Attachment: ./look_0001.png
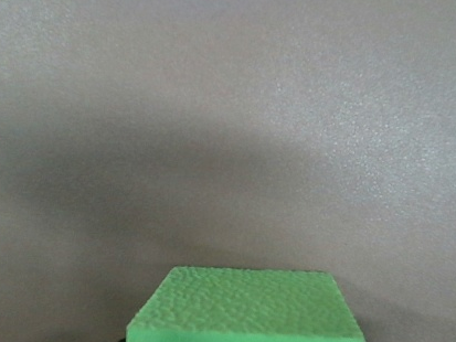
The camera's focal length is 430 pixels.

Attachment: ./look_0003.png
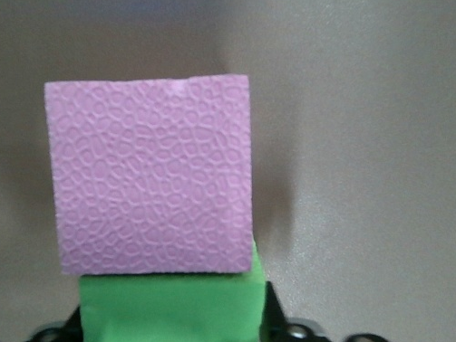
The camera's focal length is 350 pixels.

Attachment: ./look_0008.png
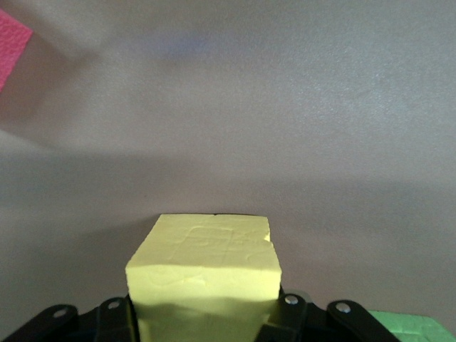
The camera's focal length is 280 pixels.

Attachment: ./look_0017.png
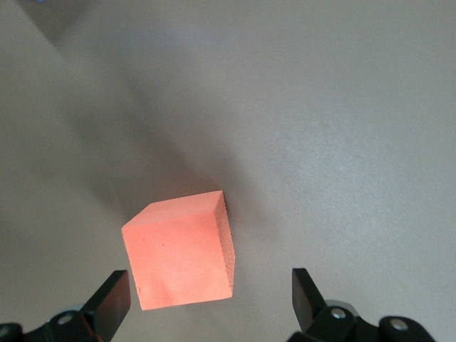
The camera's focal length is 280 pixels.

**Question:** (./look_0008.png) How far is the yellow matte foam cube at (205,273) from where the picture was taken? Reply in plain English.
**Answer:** I'd say 10.3 cm.

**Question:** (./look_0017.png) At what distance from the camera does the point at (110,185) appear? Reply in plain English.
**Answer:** About 23.0 cm from the camera.

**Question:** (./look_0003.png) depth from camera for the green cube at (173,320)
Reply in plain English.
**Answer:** 10.9 cm from the camera.

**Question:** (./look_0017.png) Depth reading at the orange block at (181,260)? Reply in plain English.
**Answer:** The orange block at (181,260) sits about 17.3 cm away.

